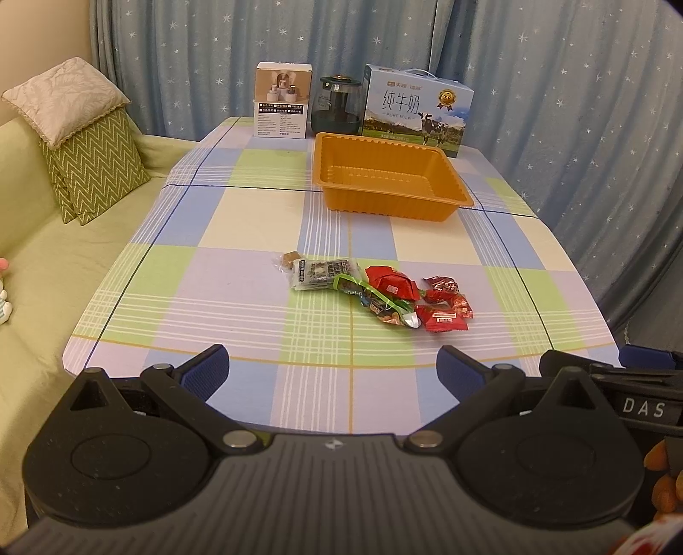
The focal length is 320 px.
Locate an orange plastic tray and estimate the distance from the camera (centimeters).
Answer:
(341, 197), 50.7 centimeters

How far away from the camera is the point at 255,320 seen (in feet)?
1.190

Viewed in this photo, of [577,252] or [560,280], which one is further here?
[577,252]

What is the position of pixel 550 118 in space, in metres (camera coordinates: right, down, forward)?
(0.720, -0.504, 0.785)

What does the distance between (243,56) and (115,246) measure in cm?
81.4

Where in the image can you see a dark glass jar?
[335,104]

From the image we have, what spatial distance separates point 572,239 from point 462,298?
1102 mm

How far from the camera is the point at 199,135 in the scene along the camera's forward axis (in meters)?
1.263

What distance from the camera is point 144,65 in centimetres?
102.3

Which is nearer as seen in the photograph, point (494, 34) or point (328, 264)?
point (328, 264)

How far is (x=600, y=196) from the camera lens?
90.3 cm

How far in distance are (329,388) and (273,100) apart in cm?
67.6

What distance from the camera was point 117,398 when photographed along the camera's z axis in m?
0.065

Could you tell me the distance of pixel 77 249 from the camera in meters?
0.841

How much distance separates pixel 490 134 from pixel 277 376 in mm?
1007

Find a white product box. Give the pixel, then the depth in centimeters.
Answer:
(281, 102), 70.1 centimeters

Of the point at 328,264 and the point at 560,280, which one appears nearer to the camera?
the point at 328,264

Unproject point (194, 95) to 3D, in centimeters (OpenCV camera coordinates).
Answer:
(-59.5, -75.1, 112.9)

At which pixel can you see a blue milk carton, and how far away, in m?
(416, 109), 0.719 m

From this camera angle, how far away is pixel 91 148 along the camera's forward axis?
887mm

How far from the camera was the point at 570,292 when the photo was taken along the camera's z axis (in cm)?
46.0
